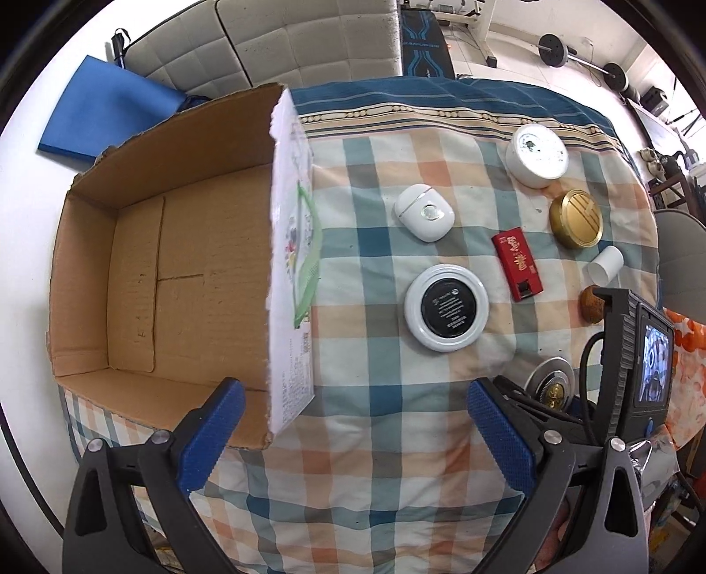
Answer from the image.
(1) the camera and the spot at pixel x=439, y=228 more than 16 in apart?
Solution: No.
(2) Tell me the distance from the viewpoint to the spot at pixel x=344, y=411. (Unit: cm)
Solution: 23.4
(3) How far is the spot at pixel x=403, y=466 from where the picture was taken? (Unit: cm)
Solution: 22.3
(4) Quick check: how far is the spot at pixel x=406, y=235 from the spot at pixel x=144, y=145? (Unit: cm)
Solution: 28.3
